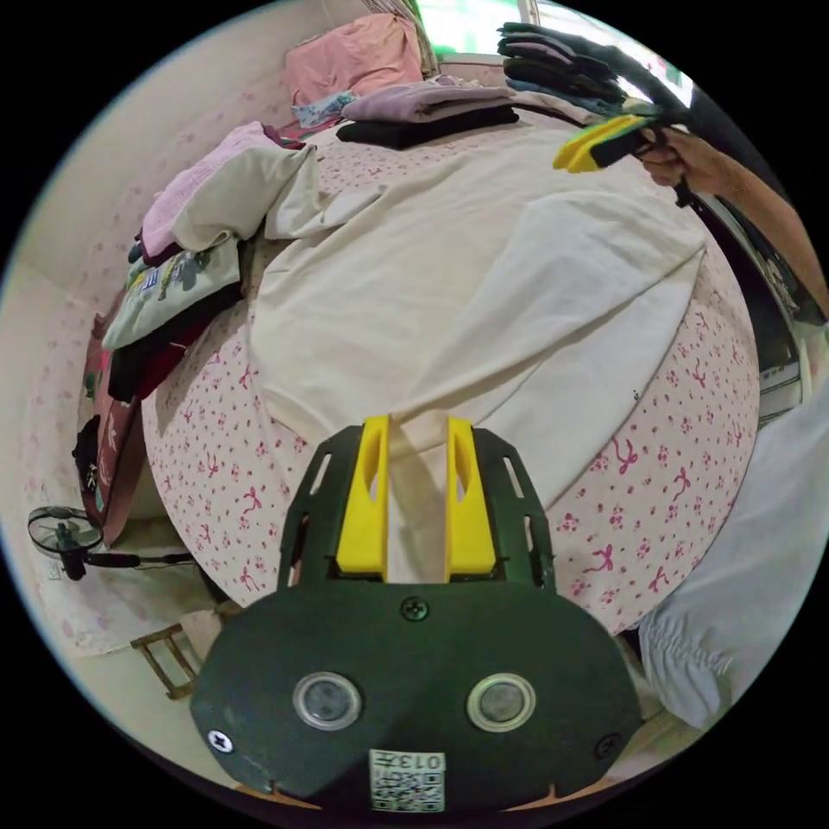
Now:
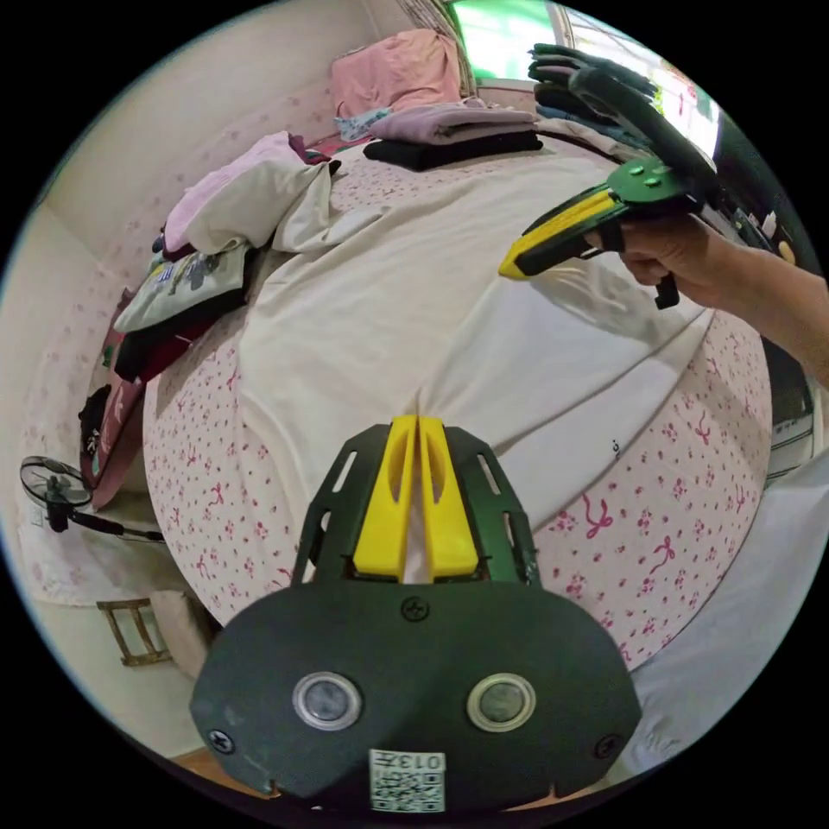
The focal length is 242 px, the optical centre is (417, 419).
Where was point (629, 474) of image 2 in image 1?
[646, 416]
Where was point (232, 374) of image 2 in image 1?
[245, 371]
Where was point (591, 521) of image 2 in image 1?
[621, 458]
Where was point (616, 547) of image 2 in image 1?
[643, 479]
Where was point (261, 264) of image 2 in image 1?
[252, 256]
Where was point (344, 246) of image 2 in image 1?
[349, 226]
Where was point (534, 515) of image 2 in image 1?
[578, 458]
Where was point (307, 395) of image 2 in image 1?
[342, 379]
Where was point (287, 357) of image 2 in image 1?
[309, 344]
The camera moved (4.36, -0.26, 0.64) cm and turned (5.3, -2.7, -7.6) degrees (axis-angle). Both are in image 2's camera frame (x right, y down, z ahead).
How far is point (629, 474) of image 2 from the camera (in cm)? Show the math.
Same point in image 1: (646, 416)
Lens distortion: too large to triangulate
Estimated depth ≈ 13.5 cm
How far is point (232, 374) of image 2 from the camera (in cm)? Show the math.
Same point in image 1: (245, 371)
Lens distortion: too large to triangulate
Estimated depth ≈ 23.5 cm
